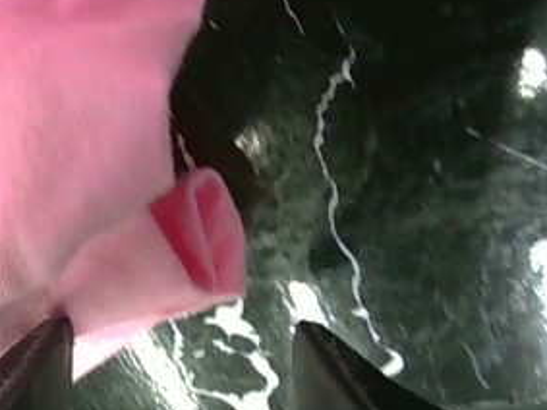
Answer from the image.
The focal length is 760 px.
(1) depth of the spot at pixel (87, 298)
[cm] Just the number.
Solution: 13.8
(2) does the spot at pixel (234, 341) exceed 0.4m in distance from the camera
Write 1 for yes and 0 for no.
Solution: 0
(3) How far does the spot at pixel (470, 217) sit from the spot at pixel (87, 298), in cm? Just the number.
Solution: 7.2
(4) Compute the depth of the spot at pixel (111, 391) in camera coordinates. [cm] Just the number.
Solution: 19.0
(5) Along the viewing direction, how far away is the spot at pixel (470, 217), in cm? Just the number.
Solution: 14.2
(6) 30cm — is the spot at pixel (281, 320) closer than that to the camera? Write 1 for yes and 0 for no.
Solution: 1
